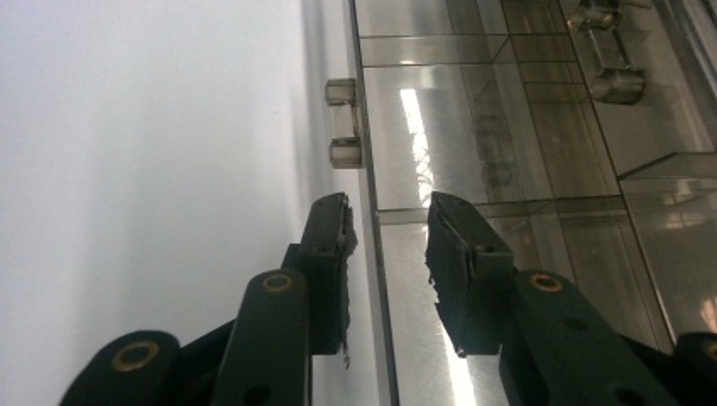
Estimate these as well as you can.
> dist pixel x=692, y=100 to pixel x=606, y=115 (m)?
0.02
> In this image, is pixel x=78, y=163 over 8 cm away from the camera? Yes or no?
yes
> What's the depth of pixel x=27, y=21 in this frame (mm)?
180
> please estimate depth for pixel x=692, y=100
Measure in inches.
4
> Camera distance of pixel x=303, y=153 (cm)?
18
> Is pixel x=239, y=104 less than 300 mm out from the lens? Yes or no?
yes
